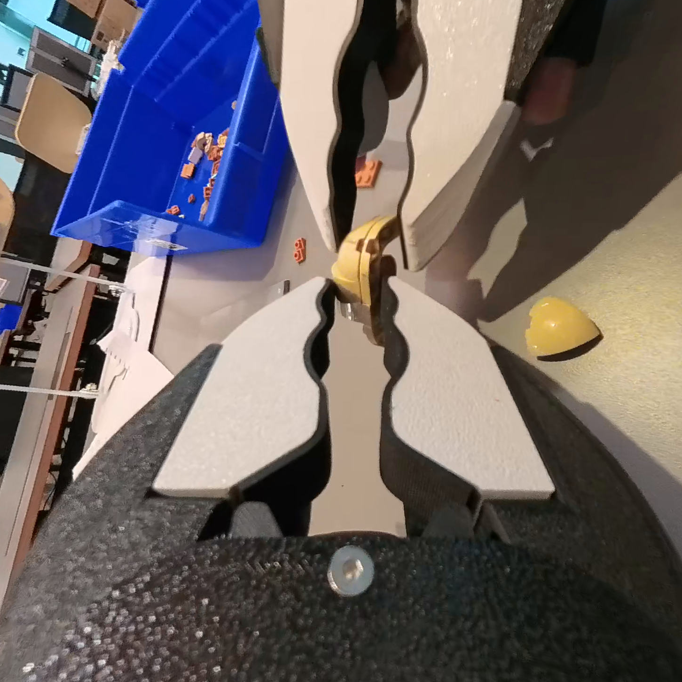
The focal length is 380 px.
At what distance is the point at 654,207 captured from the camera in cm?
11.7

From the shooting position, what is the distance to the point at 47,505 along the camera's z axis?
1.526 m

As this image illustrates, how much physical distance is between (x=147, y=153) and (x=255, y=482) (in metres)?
0.528

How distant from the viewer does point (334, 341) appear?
218mm

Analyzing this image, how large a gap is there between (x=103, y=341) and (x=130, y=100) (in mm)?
294

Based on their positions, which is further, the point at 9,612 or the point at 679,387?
the point at 679,387

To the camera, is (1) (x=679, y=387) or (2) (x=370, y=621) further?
(1) (x=679, y=387)

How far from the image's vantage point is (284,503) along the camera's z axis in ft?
0.241

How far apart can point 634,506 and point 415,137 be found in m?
0.098

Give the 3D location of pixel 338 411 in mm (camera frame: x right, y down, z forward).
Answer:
(-1, 37, 206)

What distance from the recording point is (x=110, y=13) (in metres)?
1.876

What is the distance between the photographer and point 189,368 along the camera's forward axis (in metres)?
0.089

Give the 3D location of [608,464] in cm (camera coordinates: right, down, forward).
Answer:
(4.8, 2.1, 6.7)

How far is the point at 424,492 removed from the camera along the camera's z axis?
70mm

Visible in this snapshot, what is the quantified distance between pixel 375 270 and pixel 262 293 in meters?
0.174

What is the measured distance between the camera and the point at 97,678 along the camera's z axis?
0.147ft

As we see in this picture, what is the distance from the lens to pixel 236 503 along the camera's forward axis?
0.065m

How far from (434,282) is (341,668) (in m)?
0.153

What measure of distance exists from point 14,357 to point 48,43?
136.97 inches

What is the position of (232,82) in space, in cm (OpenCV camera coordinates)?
(-11.4, -27.6, 38.8)
